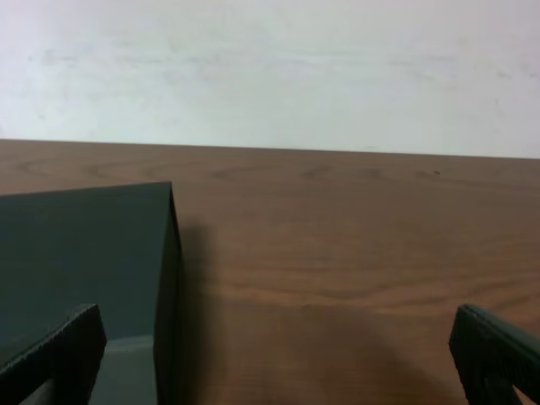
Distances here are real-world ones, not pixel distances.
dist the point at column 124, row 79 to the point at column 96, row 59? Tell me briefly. roughly 5.0 cm
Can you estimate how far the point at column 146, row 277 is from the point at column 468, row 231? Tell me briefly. roughly 35.6 cm
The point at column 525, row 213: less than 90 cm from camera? Yes
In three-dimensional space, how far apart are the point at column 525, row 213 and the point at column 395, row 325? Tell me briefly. About 27.4 cm, straight-line.
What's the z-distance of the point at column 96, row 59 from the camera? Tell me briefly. 57.0 cm from the camera.
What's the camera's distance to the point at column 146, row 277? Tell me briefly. Maybe 23.5 cm.
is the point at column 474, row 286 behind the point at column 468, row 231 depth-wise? No
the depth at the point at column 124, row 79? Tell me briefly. It's 58.1 cm away.
